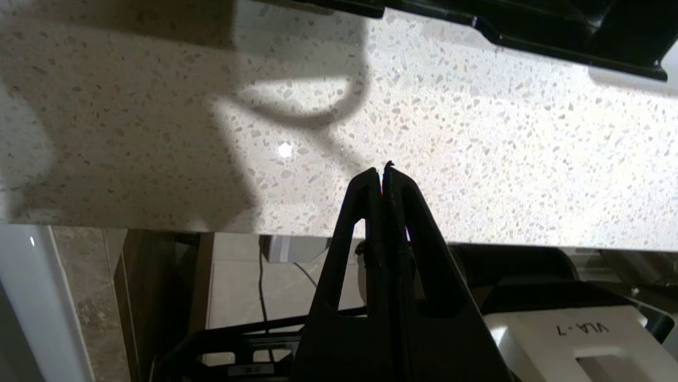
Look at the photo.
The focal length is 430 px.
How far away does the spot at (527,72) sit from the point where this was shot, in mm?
The spot at (527,72) sits 230 millimeters from the camera.
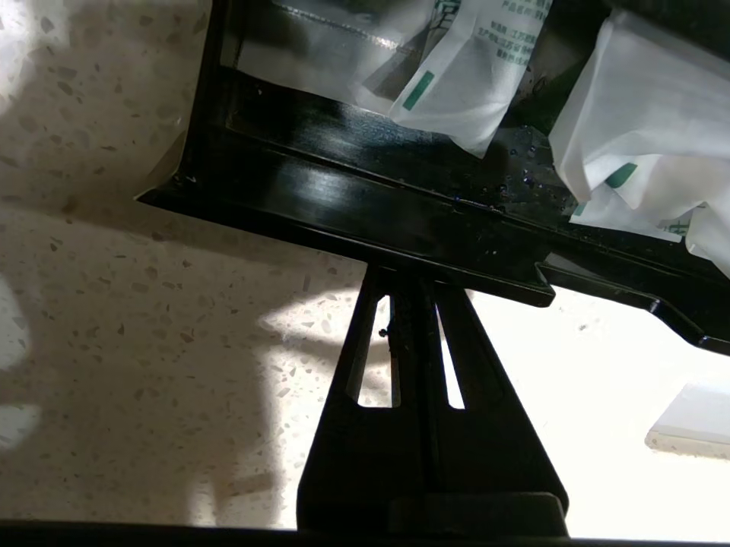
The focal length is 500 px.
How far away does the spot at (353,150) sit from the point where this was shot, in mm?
The spot at (353,150) sits 130 millimeters from the camera.
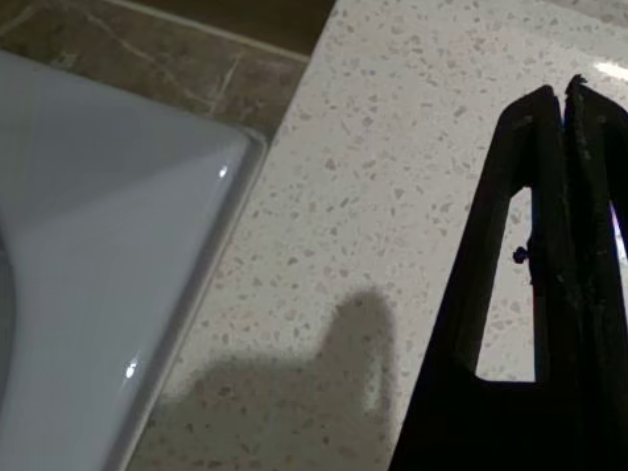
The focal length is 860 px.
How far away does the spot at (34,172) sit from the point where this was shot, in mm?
The spot at (34,172) sits 646 millimeters from the camera.
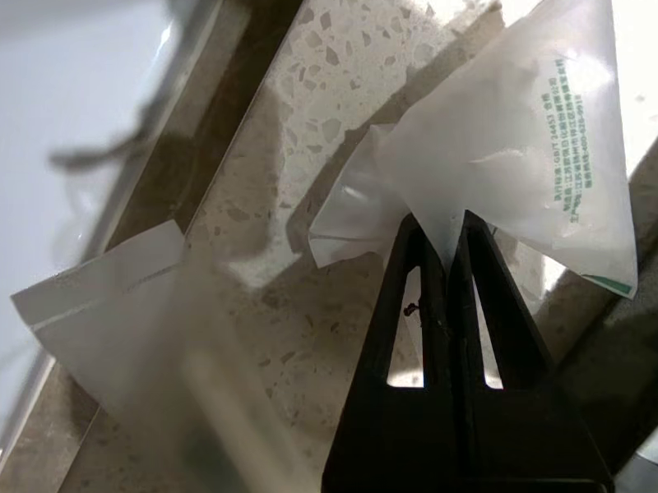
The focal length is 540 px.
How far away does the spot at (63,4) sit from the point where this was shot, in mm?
The spot at (63,4) sits 345 millimeters from the camera.
